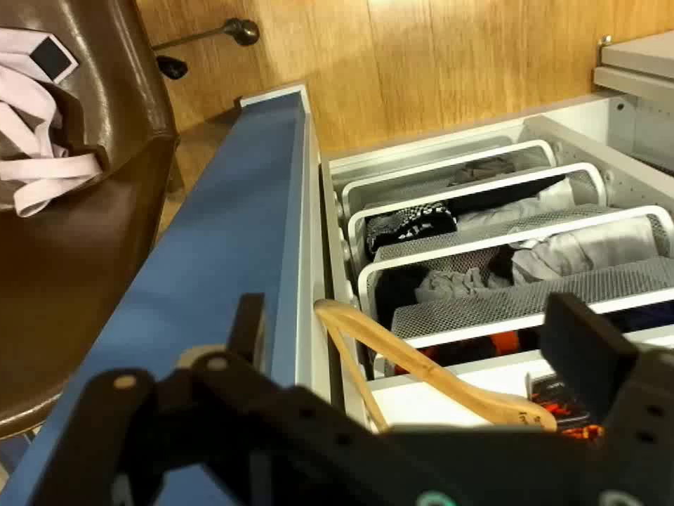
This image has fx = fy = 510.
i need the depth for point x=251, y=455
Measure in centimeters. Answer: Somewhere near 9.5 centimeters.
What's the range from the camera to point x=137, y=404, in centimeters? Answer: 9.9 centimeters from the camera.
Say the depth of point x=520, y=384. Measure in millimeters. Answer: Depth: 526 millimeters.
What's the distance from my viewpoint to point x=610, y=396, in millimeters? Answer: The depth is 131 millimeters.
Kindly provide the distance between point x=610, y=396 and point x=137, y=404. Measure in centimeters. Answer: Straight line: 11.1 centimeters.
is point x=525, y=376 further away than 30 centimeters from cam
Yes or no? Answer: yes
